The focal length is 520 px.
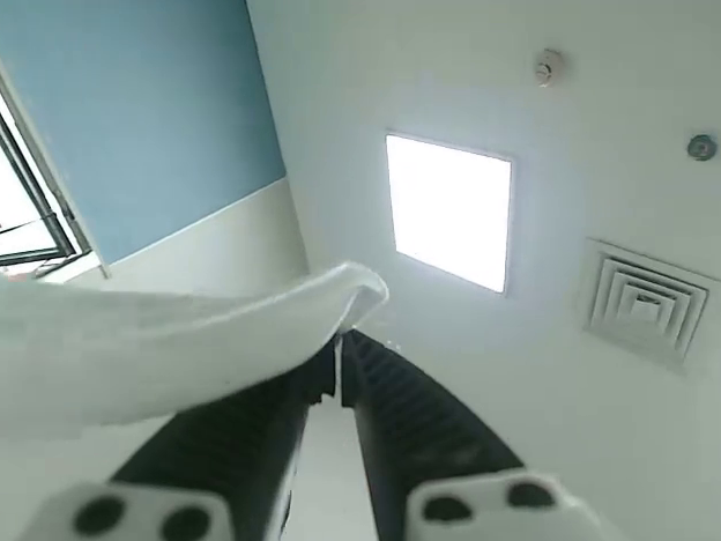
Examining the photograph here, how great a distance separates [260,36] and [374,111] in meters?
0.363

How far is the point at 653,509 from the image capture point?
113.8cm

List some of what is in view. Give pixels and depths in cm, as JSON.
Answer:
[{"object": "lit ceiling panel", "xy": [450, 209], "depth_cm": 108.4}]

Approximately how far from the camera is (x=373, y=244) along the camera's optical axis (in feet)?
4.408

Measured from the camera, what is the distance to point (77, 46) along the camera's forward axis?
974 millimetres

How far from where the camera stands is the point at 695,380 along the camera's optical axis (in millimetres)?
891

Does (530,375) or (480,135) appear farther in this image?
(530,375)

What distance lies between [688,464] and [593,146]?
66.4cm

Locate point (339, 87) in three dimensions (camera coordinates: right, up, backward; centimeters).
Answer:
(-4.6, 39.3, -112.4)

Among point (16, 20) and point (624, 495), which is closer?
point (16, 20)

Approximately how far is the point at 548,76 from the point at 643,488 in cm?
90.4

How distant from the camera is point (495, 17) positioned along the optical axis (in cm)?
80.3

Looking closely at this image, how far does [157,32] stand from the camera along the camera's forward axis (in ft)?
3.497

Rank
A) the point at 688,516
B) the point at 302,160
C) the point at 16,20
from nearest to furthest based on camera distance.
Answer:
the point at 16,20, the point at 688,516, the point at 302,160

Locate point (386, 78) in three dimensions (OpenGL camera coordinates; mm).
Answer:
(51, 376, -1020)

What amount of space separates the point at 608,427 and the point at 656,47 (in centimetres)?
77.2

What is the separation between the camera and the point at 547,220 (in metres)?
0.936

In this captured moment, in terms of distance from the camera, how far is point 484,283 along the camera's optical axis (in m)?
1.125
